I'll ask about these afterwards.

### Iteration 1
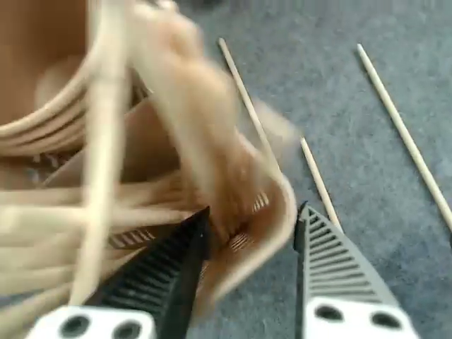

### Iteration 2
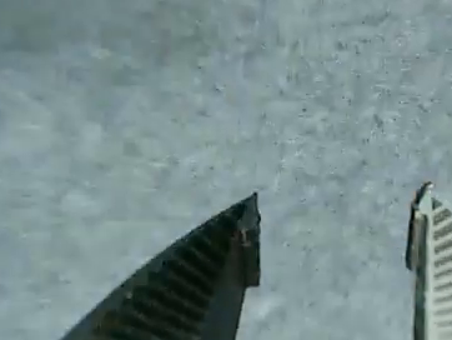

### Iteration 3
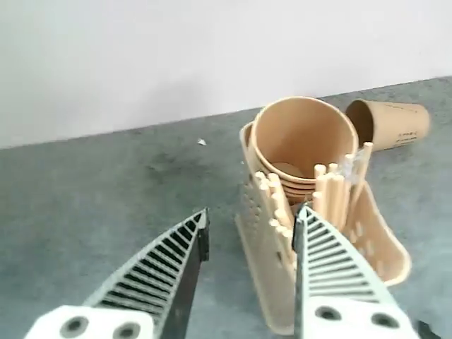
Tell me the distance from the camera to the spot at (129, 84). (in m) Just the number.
0.428
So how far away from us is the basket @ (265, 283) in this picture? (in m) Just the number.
0.312
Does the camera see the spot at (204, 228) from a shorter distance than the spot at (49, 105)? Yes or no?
yes
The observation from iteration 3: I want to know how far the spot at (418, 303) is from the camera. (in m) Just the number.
0.319
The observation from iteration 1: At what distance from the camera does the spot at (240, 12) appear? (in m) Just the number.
0.300
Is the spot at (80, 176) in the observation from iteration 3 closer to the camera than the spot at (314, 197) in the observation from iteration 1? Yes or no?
no
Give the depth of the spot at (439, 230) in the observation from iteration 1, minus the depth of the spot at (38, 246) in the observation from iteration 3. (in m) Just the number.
-0.124
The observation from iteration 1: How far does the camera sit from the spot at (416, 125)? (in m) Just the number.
0.256
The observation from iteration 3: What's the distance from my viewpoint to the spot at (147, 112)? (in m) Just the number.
0.462
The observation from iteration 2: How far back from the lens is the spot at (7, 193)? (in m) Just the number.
0.228
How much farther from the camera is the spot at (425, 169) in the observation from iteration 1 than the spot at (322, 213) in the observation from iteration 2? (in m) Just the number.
0.037
